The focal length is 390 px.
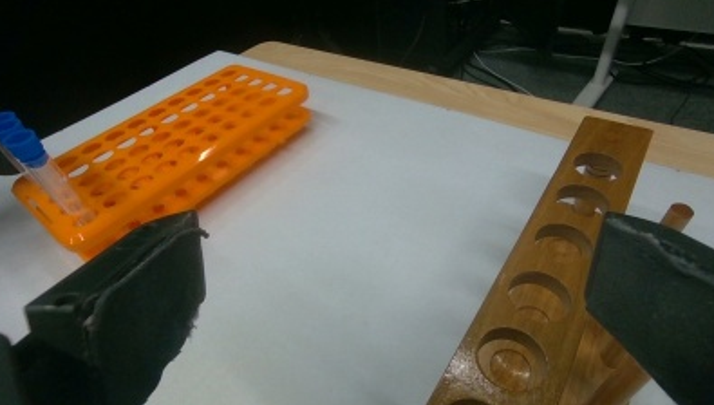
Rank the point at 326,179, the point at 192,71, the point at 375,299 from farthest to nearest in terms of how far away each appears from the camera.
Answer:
1. the point at 192,71
2. the point at 326,179
3. the point at 375,299

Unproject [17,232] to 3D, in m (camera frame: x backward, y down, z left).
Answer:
(-0.350, 0.027, 0.307)

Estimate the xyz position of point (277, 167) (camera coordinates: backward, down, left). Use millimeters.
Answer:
(-373, -33, 75)

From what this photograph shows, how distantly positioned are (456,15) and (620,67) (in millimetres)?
709

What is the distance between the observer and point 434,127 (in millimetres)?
389

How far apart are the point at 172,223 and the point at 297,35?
5.648 ft

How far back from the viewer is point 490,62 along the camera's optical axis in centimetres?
182.5

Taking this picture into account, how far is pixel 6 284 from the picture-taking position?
304mm

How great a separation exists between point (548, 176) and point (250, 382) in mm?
268

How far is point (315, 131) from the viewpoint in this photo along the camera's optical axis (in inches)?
16.14

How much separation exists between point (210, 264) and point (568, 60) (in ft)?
6.272

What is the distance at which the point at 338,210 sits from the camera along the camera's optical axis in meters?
0.321

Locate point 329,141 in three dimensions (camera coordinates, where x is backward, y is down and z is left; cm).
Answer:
(-39.3, -6.0, 2.7)

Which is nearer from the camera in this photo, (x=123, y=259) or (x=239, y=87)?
(x=123, y=259)

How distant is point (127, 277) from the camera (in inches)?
2.40

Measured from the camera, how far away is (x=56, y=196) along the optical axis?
0.255 metres

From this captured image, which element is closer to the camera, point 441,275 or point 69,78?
point 441,275

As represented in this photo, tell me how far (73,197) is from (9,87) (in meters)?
0.897

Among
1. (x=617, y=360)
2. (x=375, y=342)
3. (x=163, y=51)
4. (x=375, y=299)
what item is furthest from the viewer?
(x=163, y=51)

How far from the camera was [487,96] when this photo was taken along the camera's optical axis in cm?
45.9

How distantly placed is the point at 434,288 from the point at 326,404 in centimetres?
9.7

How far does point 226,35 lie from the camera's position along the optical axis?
4.477ft

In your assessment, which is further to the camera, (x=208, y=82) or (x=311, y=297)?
(x=208, y=82)
